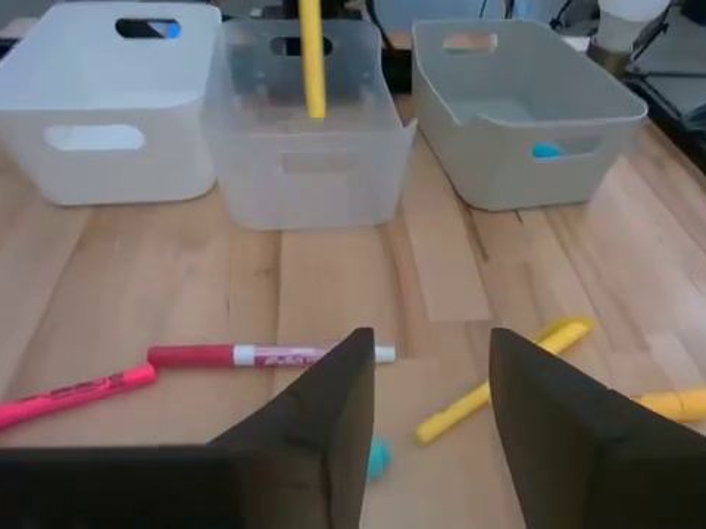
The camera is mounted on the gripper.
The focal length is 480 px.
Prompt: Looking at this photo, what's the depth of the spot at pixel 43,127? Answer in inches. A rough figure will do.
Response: 12 in.

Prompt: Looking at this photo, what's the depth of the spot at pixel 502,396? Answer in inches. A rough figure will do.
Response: 4 in.

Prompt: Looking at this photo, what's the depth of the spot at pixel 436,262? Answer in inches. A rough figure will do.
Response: 13 in.

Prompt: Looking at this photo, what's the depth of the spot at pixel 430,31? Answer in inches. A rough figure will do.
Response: 18 in.

